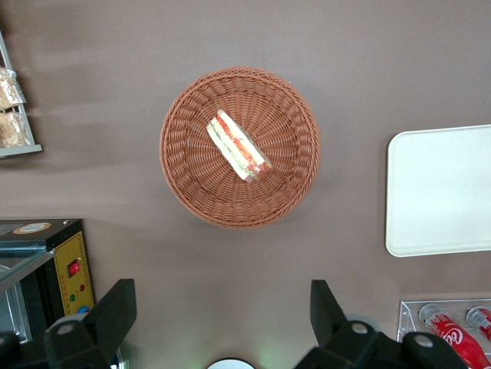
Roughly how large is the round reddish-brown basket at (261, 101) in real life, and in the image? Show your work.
True span: about 29.1 cm
Edges: (240, 67), (240, 227)
Span in the image = 227 - 67 = 160 px
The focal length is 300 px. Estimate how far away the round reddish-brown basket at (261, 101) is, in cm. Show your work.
Distance from the camera = focal length * true span / span in the image = 300 * 29.1 / 160 = 54.6 cm
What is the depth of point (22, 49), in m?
0.559
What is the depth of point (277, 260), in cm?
65.2
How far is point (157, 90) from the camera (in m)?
0.573
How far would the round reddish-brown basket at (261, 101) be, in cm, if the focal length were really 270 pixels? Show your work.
Distance from the camera = focal length * true span / span in the image = 270 * 29.1 / 160 = 49.1 cm
